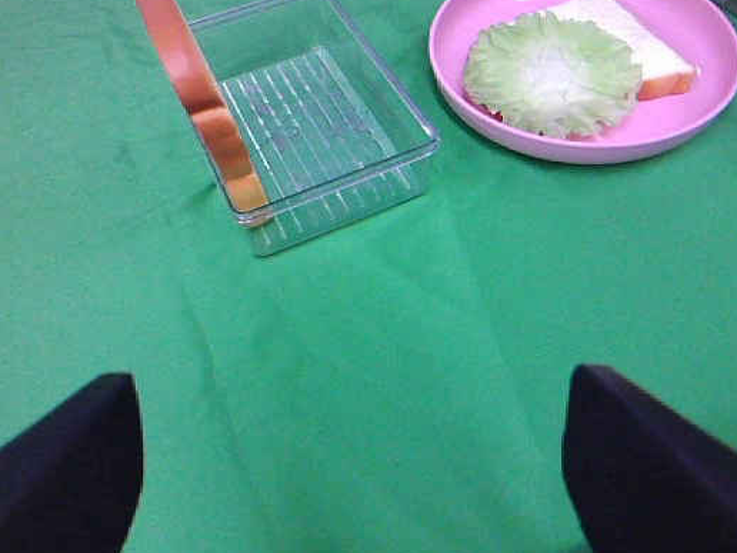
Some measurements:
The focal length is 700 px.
Weighing the spot at pixel column 336, row 197 against the spot at pixel column 413, row 527 for camera distance, the nearer is the spot at pixel column 413, row 527.
Measured from the camera, the spot at pixel column 129, row 439 is 0.114 m away.
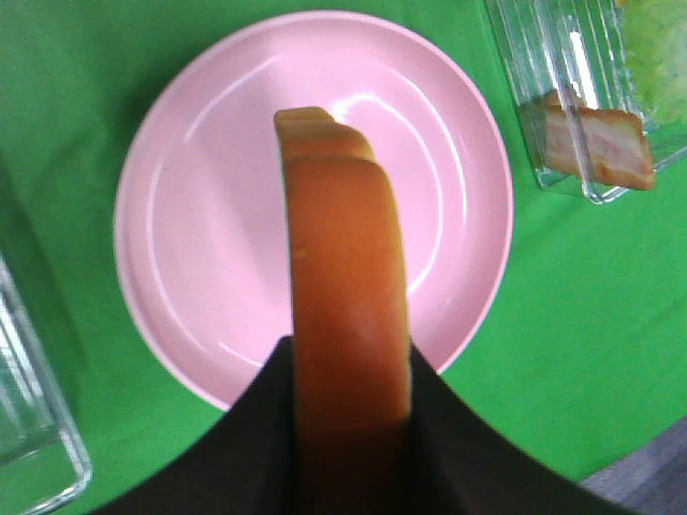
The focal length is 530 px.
Weighing the spot at pixel column 356, row 300 against the spot at pixel column 640, row 145 for camera distance, the nearer is the spot at pixel column 356, row 300.
Measured from the camera, the spot at pixel column 256, row 396 is 0.090 m away.
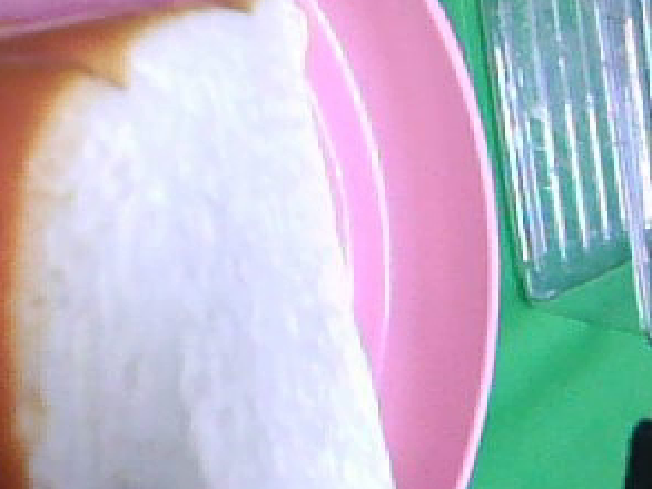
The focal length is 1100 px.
Measured from the camera, the spot at pixel column 492, row 14 is 0.312 m away.
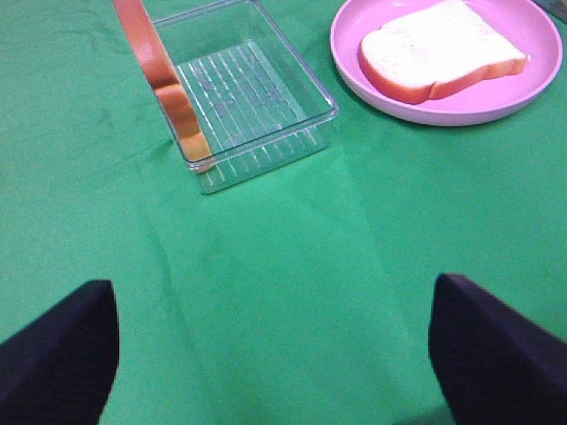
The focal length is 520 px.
Measured from the camera, the spot at pixel column 178, row 113 is 0.388 m away.
